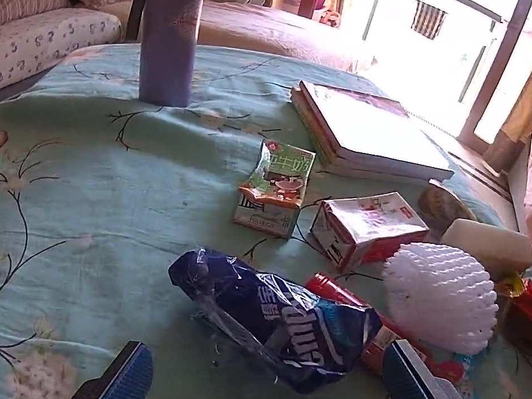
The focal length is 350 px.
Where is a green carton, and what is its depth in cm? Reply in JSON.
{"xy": [276, 192], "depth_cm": 25.1}
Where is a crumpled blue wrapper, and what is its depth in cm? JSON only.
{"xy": [281, 322], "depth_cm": 15.7}
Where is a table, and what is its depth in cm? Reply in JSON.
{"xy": [67, 220], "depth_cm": 22.7}
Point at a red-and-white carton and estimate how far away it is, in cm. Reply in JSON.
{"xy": [366, 226], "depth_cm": 24.6}
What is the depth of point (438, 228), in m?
0.311
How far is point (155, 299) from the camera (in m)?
0.201
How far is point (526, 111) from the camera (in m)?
1.449
